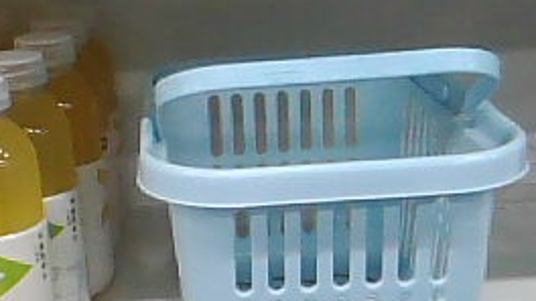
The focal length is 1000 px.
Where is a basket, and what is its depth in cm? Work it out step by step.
Location: (325, 186)
Endpoints: (176, 245), (488, 224)
Span in pixels = sqrt((488 - 176)**2 + (245 - 224)**2) = 313 px
Real span ~ 15.7 cm
Depth = focal length * real span / span in pixels = 1000 * 15.7 / 313 = 50.2 cm
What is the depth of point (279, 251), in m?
0.505
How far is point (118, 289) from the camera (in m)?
0.723
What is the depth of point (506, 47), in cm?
85.9
